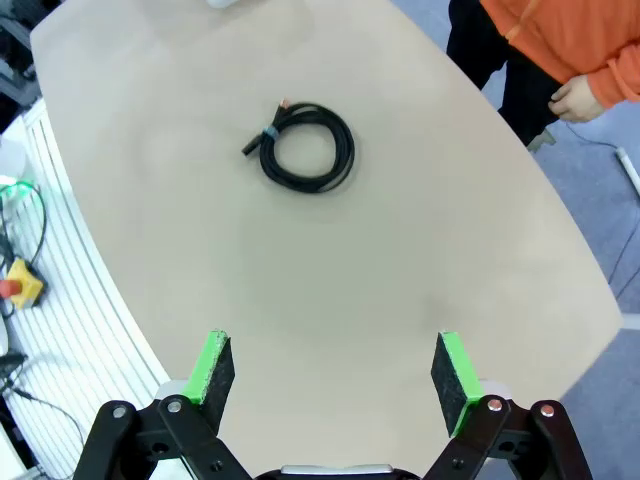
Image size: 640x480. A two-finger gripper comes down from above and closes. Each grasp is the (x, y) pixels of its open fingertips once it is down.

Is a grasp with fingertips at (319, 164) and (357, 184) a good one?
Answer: Yes

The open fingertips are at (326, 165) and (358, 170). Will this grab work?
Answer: Yes

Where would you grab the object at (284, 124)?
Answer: [[246, 133], [297, 139]]

